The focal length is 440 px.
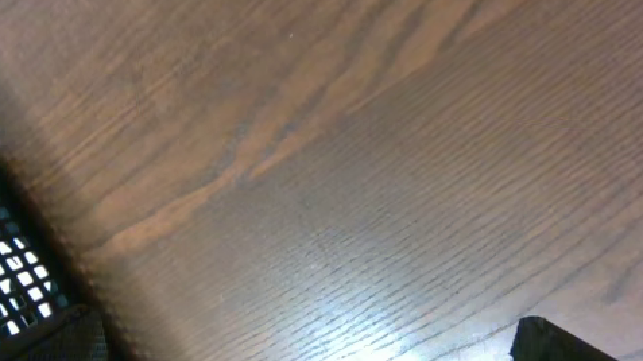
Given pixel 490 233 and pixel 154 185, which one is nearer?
pixel 490 233

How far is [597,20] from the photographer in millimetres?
248

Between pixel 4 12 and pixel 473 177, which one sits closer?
pixel 473 177

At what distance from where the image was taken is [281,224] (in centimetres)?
28.7

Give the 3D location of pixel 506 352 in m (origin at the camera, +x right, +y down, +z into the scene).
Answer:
(0.116, 0.109, 0.278)

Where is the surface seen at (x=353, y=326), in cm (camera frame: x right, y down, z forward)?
(2.1, 9.7, 28.9)

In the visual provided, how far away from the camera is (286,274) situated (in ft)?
0.955

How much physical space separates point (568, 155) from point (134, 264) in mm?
291

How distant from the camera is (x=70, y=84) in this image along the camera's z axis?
0.969 feet

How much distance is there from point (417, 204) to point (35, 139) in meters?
0.270

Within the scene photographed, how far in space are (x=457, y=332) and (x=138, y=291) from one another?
22.1 centimetres

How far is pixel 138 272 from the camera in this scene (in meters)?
0.306

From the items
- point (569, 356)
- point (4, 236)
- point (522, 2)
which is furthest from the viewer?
point (4, 236)

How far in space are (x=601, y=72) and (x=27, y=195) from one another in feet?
1.262

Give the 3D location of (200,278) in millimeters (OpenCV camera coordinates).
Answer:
(-84, 68, 300)

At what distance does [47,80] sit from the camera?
11.71 inches

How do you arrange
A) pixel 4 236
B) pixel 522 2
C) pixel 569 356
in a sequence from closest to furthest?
pixel 569 356 → pixel 522 2 → pixel 4 236

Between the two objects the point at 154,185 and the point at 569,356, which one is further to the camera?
the point at 154,185

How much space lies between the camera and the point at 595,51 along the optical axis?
9.85 inches

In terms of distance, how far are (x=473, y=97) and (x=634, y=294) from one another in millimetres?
151

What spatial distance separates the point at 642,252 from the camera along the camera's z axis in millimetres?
260

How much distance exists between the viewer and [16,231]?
0.950ft

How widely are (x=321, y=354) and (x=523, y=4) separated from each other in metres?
0.250
